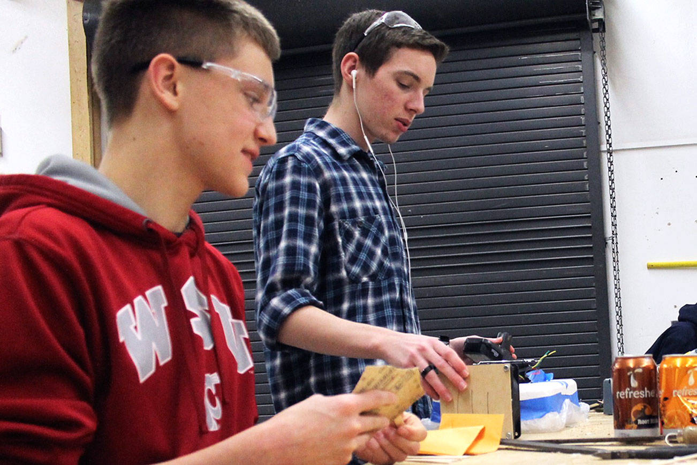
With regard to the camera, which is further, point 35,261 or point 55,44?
point 55,44

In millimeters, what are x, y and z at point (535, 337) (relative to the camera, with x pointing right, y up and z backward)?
(1016, -571, -4082)

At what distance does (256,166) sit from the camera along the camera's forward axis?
4.61 m

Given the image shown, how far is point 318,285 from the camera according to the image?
1668mm

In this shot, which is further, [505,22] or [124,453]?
[505,22]

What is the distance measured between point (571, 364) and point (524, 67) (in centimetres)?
167

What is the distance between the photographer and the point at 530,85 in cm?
425

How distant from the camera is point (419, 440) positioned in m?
1.24

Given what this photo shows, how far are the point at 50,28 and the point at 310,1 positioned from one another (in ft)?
5.86

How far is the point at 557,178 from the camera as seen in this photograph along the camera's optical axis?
164 inches

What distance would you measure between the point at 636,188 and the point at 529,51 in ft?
3.19

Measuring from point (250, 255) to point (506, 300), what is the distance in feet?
5.12

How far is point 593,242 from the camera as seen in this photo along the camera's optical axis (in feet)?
13.4

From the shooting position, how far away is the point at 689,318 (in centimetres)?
291

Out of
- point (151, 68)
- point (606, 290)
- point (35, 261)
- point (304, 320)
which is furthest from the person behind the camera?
point (606, 290)

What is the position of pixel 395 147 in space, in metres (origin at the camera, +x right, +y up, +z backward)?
(0.28, 0.50, -4.40)

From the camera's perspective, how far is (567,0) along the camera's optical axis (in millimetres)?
4062

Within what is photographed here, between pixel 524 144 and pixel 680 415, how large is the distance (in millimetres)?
2965

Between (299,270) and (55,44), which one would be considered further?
(55,44)

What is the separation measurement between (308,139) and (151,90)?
705 millimetres

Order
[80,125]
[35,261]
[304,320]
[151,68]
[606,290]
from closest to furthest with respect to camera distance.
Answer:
1. [35,261]
2. [151,68]
3. [304,320]
4. [606,290]
5. [80,125]

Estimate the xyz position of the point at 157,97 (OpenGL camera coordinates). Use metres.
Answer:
(-0.28, 0.20, -1.09)

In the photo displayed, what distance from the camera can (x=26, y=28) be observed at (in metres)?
4.80
